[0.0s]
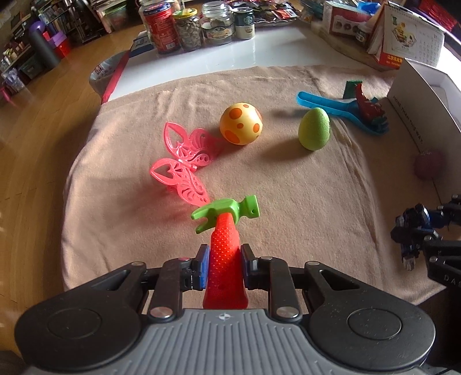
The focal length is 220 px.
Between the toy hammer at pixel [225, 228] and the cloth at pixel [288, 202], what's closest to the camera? the toy hammer
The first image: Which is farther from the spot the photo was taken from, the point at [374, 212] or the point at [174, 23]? the point at [174, 23]
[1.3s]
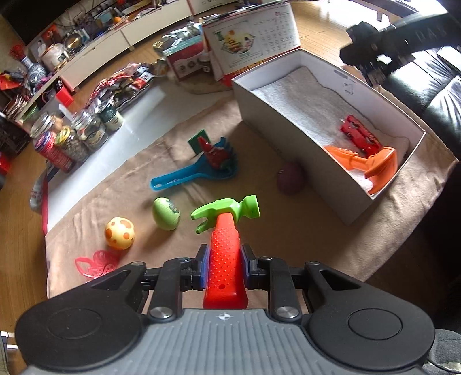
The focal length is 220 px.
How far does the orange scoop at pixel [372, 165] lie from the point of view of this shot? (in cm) ~23.4cm
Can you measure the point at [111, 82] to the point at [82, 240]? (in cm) ~53.7cm
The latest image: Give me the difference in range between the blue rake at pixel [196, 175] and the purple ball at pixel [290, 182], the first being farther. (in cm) ~8.0cm
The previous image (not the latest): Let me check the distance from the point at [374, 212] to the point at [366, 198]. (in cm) ~2.4cm
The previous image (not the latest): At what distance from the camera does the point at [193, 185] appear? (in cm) ~28.4cm
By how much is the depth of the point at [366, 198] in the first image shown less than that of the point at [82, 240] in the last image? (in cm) 17.5cm
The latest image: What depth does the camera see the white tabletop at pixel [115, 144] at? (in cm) ~55.4cm
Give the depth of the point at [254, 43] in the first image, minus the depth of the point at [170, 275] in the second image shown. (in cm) 37.2cm
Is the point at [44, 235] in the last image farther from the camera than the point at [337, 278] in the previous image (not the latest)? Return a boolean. true
